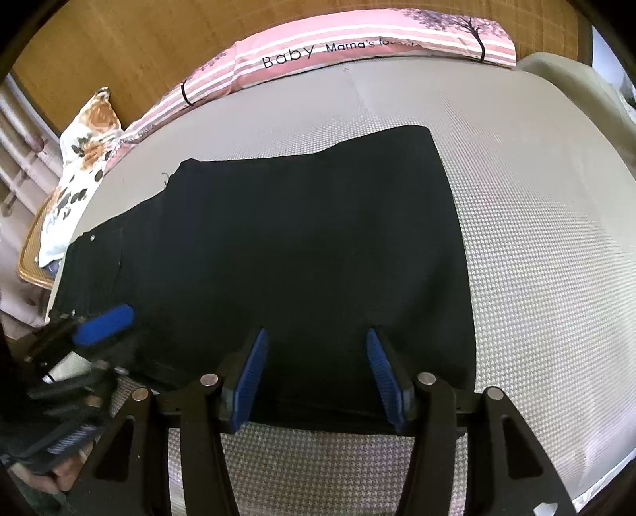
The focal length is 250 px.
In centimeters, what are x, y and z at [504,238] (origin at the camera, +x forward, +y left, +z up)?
(13.0, -12.8, 2.1)

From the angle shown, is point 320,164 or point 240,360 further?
point 320,164

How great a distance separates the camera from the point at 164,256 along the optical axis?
0.624ft

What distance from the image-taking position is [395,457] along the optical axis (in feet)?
0.306

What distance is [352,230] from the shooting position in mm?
149

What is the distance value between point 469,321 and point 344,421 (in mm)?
84

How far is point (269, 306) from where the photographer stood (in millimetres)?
144

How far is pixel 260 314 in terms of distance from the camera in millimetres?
143

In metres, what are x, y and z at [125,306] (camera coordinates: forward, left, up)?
(0.152, 0.154, -0.030)

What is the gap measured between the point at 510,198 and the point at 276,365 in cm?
20.3

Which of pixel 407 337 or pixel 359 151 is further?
pixel 359 151

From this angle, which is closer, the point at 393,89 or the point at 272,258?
the point at 272,258

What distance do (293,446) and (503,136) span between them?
314 mm

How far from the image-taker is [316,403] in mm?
114

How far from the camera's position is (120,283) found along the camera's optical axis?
0.200 metres

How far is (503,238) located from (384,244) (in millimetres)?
88

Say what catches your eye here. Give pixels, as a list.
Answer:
- grey textured mattress (537, 258)
- floral cushion (80, 159)
- beige pillow (576, 87)
- wooden headboard (139, 40)
- pink striped pillow (338, 48)

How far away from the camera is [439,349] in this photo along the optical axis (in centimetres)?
10.8
